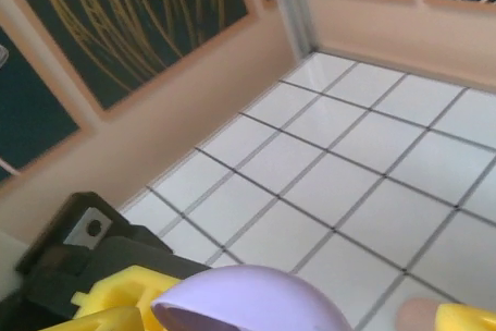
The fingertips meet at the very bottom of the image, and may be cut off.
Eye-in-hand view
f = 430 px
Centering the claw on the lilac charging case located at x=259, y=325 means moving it 0.6 cm to the left and 1.0 cm up.
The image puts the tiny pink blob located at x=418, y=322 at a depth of 38.8 cm.
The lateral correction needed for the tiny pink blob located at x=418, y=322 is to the right.
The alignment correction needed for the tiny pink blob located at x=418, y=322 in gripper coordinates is 12.2 cm to the right and 22.4 cm down.
